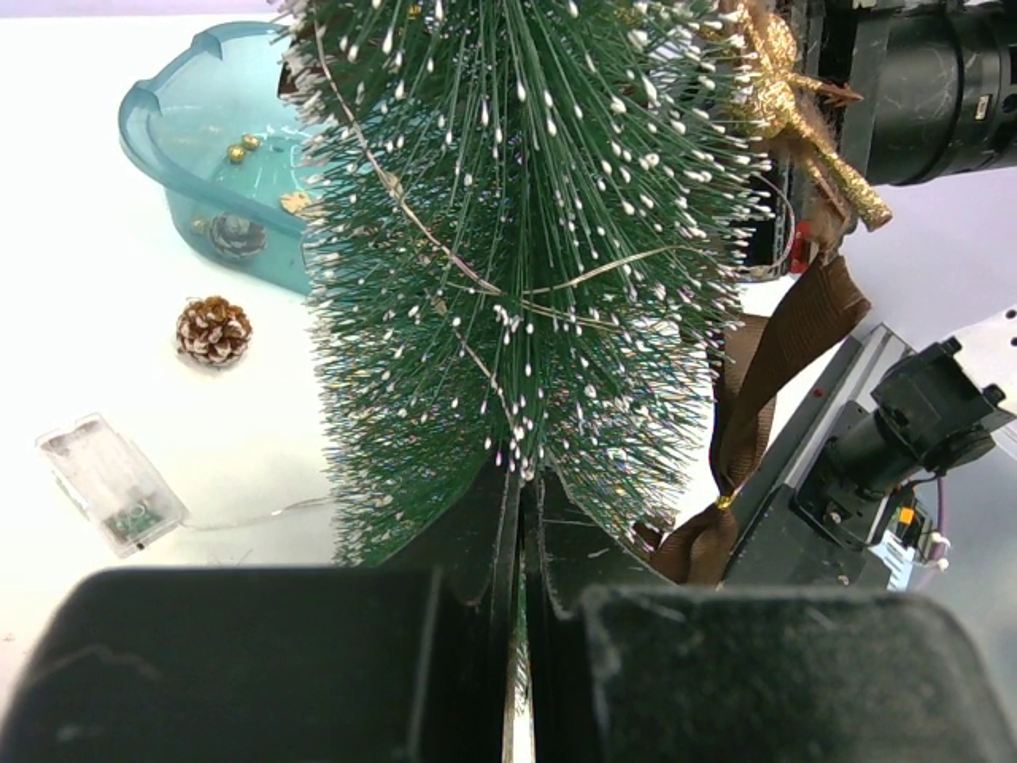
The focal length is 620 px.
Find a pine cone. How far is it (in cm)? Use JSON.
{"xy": [213, 326], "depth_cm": 37.7}
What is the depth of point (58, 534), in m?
0.306
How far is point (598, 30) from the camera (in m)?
0.104
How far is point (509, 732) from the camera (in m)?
0.077
